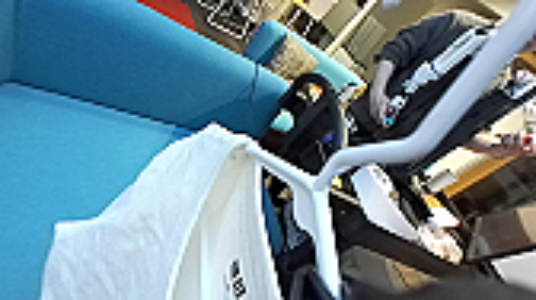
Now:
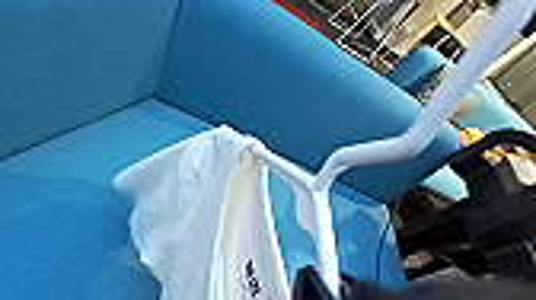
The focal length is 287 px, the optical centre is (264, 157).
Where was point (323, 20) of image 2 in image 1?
[192, 1]
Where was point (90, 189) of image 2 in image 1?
out of view
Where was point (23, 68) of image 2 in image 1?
out of view
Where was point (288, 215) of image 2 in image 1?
hidden
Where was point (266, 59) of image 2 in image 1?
[114, 36]
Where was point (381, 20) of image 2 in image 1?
[246, 0]
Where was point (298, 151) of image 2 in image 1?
[165, 113]
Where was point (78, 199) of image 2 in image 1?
out of view
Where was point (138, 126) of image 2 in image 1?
[2, 106]
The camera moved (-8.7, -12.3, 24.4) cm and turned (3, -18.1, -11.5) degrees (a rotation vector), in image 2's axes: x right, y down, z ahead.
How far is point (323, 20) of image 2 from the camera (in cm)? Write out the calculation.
In image 1: (192, 1)
Lens distortion: small
Corrected for the turn = (192, 1) rotated by (-3, 18.1, 11.5) degrees = (314, 20)
Parallax in x = 314 - 323 = -9 px, too small to triangulate
Estimated depth ~ 357.1 cm
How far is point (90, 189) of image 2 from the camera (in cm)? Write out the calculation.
In image 1: out of view, so can't triangulate
Estimated depth ~ 53.8 cm
